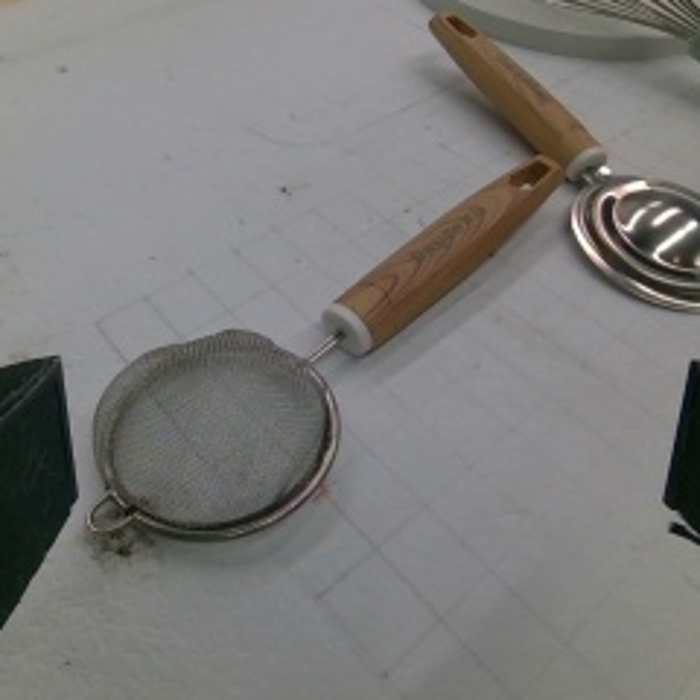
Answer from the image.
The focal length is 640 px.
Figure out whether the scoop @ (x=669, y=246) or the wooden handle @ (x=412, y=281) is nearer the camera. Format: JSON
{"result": "wooden handle"}

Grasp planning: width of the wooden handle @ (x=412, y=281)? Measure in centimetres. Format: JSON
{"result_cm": 2.2}

